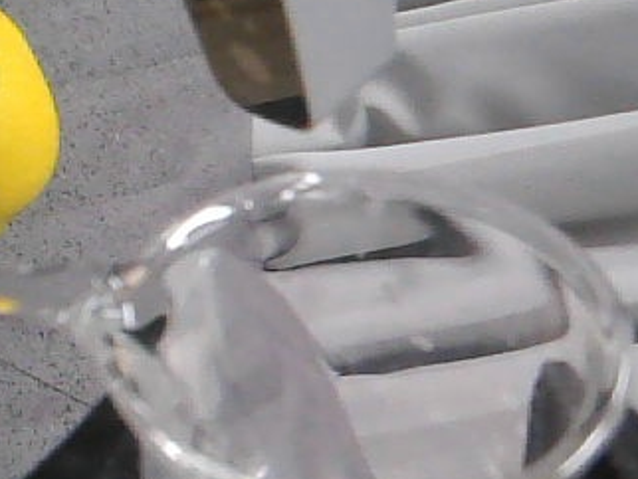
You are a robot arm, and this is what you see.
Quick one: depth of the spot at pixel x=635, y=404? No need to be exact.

577mm from the camera.

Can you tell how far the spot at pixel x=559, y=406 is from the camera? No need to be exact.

The spot at pixel x=559, y=406 sits about 104mm away.

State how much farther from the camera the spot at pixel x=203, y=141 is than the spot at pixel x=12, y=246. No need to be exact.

The gap is 230mm.

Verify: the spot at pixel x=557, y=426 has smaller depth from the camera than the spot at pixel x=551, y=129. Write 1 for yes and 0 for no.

1

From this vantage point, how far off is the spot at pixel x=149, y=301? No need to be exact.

The depth is 100mm.

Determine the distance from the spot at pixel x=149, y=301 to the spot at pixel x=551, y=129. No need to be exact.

Roughly 601mm.

